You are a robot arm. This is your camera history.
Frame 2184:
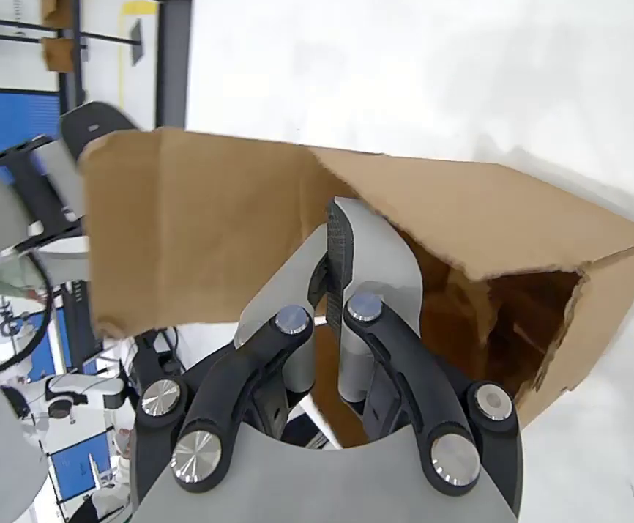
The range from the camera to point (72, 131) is 176 mm.
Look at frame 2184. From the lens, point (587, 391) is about 167 mm away.
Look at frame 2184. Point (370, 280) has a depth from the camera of 93 mm.
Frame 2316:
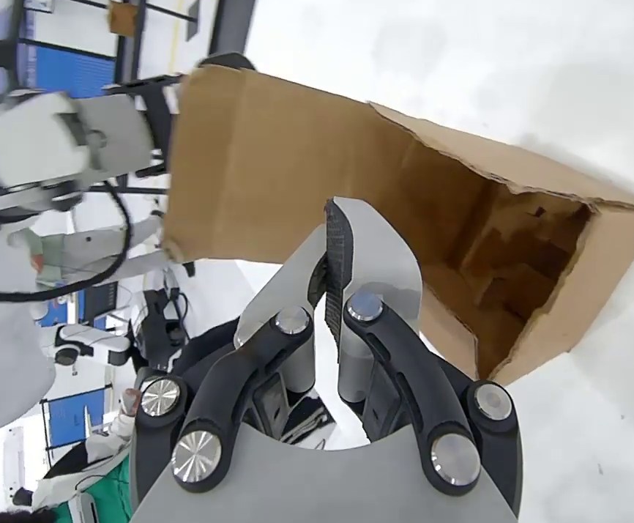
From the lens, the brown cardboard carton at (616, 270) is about 146 mm away.
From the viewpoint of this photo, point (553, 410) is 191 mm away.
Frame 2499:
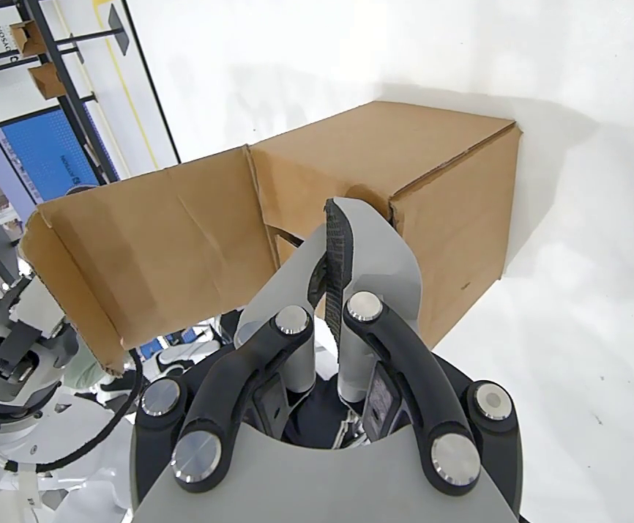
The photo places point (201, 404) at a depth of 70 mm.
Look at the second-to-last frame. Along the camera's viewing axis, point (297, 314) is 89 mm out.
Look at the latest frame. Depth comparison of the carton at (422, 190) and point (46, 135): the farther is point (46, 135).
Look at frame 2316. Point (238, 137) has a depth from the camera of 138 mm.
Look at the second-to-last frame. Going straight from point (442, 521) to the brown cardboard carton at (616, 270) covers 150 mm.
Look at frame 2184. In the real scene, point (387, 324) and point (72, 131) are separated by 185 mm, point to point.
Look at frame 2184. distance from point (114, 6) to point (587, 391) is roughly 4045 mm
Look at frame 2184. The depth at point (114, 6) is 2898 mm.
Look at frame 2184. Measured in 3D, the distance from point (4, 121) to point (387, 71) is 4705 mm.
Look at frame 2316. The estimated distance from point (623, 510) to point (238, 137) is 254 mm.
